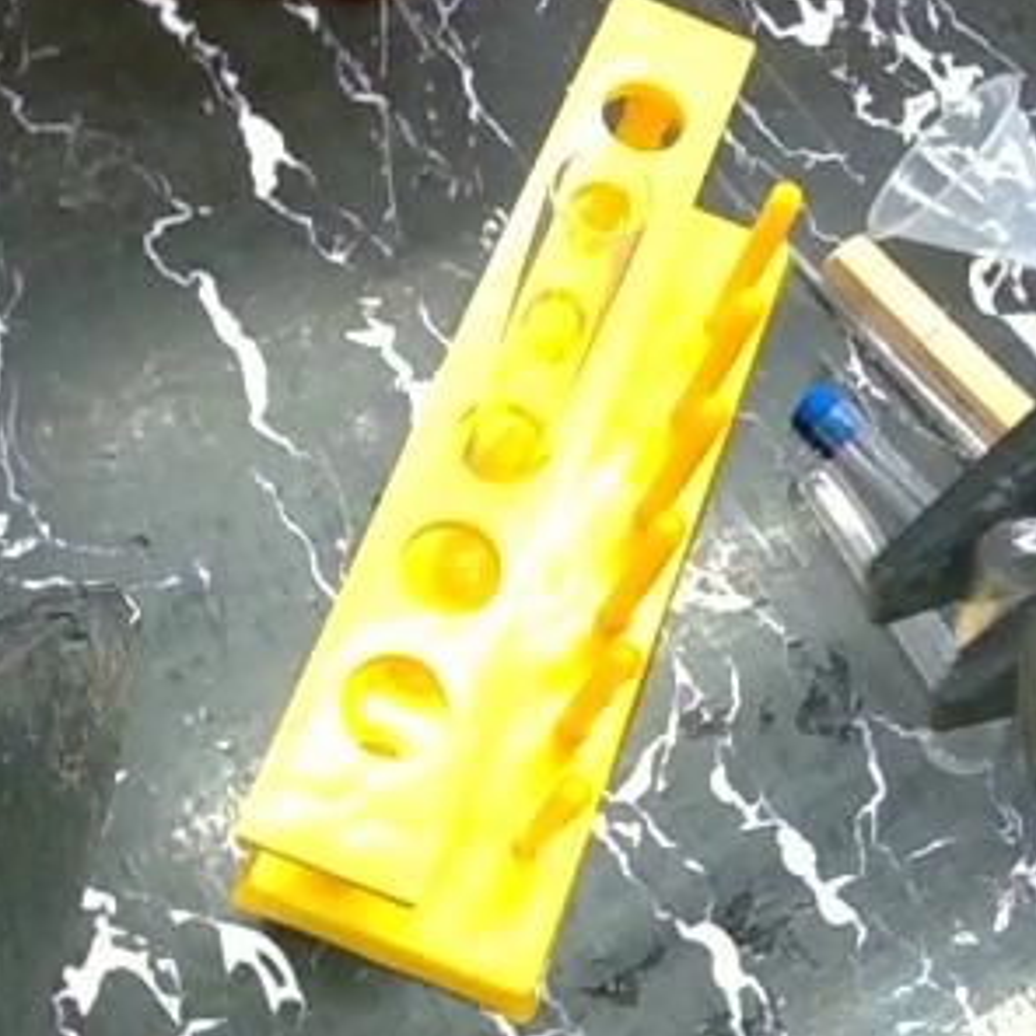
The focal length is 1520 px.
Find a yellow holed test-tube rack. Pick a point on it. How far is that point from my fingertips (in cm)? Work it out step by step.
Where the fingertips would meet: pixel (567, 622), depth ≈ 14.9 cm
Yellow holed test-tube rack: pixel (418, 810), depth ≈ 29.8 cm
Ahead = object depth − fingertip depth = 29.8 − 14.9 = 14.9 cm
Right of the fingertips ≈ -3.2 cm
Down from the fingertips ≈ 5.5 cm
Total distance = √(ahead² + right² + down²) = √(14.9² + (-3.2)² + 5.5²) = 16.2 cm
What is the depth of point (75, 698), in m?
0.135
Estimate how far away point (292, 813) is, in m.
0.293
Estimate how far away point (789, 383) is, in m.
0.457
